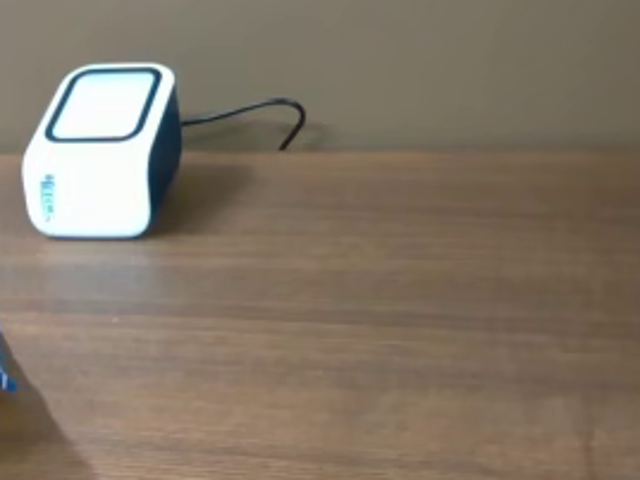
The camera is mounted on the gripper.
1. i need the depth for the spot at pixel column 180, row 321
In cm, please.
It's about 44.3 cm away.
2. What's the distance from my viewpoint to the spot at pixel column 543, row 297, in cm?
Maybe 43.8 cm.
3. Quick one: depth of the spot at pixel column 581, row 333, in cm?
Depth: 40.9 cm.
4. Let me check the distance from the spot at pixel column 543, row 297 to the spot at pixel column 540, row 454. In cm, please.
approx 11.8 cm
